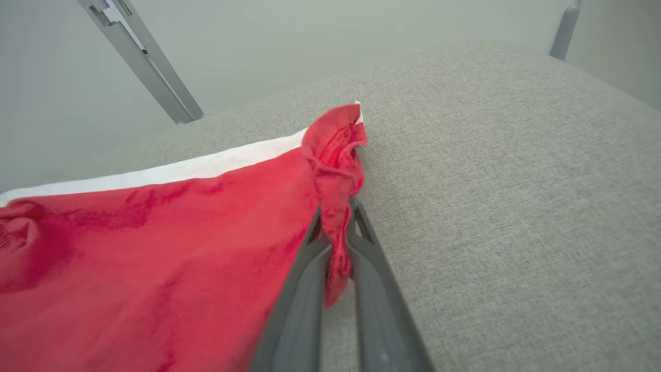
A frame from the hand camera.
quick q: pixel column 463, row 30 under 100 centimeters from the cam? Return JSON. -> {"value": true}
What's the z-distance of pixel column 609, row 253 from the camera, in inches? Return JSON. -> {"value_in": 4.8}
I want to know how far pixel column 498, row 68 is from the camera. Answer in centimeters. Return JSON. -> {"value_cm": 25.2}
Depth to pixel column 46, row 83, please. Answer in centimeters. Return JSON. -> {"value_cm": 50.8}
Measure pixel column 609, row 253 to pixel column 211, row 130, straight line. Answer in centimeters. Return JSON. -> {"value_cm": 33.6}
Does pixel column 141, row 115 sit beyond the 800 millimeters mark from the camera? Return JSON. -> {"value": false}
